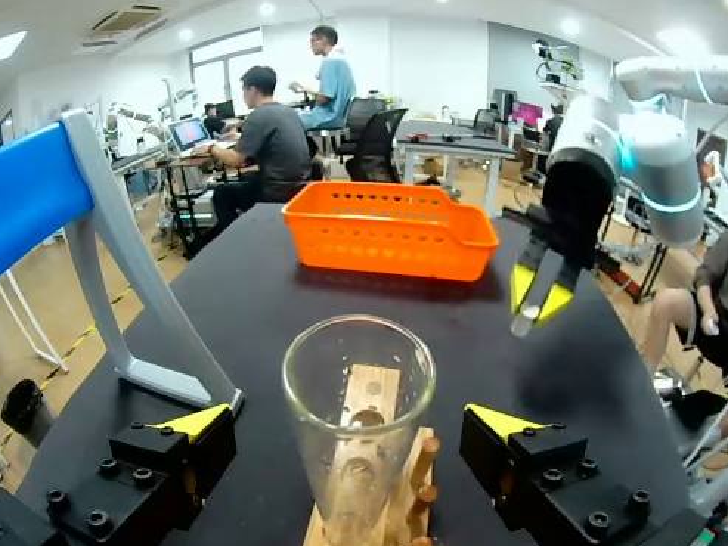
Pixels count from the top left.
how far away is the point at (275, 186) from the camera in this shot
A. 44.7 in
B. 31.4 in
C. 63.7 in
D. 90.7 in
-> C
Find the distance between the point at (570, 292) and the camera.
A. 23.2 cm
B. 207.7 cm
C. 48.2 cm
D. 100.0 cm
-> A
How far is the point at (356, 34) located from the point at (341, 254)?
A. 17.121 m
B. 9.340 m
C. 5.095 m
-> C
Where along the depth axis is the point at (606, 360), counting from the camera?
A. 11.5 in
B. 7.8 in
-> A
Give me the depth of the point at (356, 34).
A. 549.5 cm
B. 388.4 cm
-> B
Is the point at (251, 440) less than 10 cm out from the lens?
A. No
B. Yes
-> A
